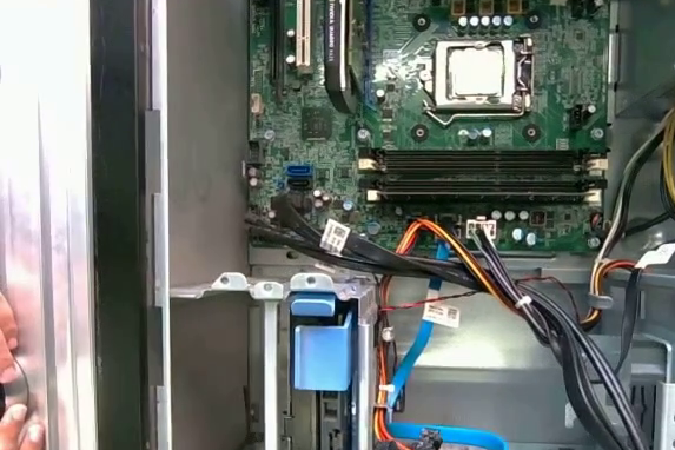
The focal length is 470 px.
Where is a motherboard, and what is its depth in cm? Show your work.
Pixel: (445, 106)
Opposite edges: (250, 115), (606, 121)
Size in pixels = sqrt((606 - 250)^2 + (121 - 115)^2) = 356 px
Real size ≈ 24.2 cm
Depth = focal length * real size / size in pixels = 470 * 24.2 / 356 = 31.9 cm
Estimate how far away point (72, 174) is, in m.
0.358
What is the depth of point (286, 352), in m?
0.198
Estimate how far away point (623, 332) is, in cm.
24.9
